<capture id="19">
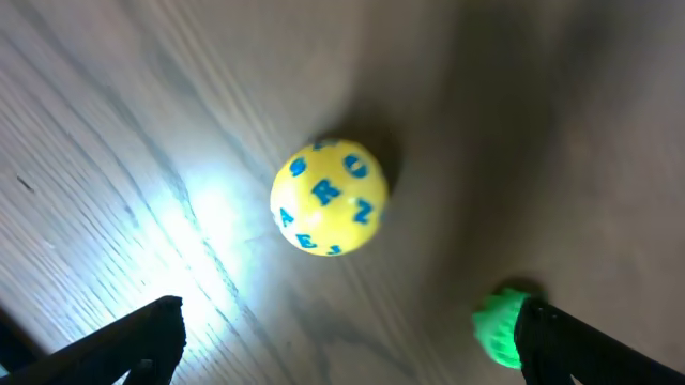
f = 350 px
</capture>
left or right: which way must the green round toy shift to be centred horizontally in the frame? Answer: left
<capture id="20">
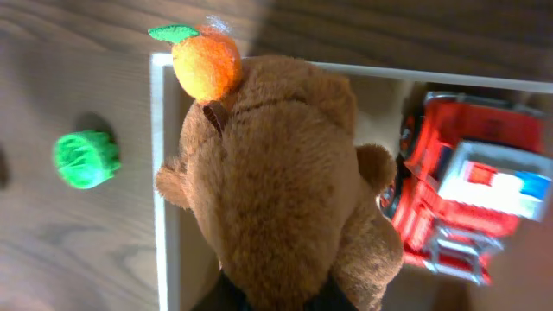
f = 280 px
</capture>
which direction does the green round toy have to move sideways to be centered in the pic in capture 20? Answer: right
